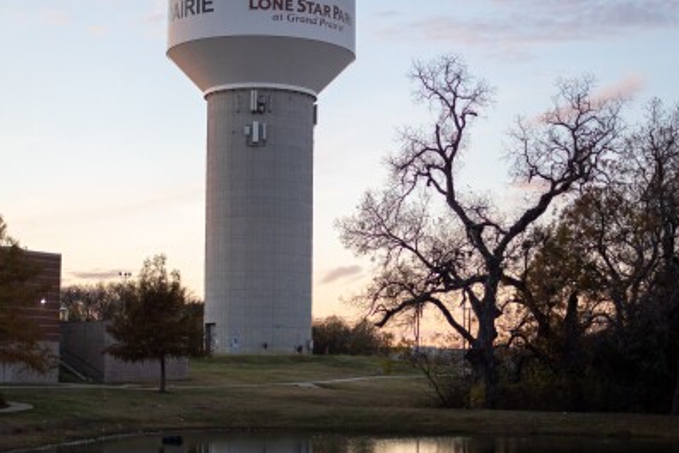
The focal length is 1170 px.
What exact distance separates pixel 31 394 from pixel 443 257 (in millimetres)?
17859

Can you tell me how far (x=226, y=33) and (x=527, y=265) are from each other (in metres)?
35.4

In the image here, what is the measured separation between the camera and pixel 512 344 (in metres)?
49.9

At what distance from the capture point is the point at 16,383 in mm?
55599

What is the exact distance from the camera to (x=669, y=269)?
43.6 m

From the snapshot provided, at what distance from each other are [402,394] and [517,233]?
12279 mm

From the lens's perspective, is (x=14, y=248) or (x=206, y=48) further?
(x=206, y=48)

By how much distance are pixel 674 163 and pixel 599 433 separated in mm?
11652

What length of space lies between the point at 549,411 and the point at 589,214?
26.7ft

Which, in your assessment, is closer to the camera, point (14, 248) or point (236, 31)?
point (14, 248)

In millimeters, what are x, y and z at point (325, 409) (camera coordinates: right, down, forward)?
(-562, 7650, 48906)

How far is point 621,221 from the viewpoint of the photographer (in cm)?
4623

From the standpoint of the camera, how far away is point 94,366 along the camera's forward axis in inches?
2518

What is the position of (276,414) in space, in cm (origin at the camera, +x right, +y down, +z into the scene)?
(-253, 755, 4702)

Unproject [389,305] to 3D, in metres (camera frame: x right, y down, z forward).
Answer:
(2.08, 3.29, 48.87)

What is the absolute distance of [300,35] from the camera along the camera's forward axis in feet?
256

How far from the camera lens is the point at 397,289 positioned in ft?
160

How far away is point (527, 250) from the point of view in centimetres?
4894

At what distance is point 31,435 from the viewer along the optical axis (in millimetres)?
37609

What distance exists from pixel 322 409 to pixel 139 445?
12.6 m
